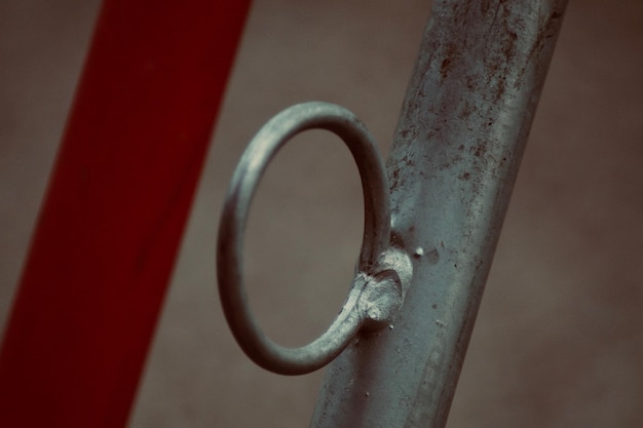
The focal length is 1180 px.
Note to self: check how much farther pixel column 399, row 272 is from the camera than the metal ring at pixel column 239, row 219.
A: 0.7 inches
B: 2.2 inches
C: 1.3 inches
B
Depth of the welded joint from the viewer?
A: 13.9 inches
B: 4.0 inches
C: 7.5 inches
A
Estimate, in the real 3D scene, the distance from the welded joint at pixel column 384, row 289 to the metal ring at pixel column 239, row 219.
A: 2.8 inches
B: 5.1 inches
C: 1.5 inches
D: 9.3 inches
A
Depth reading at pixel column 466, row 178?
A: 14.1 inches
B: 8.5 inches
A
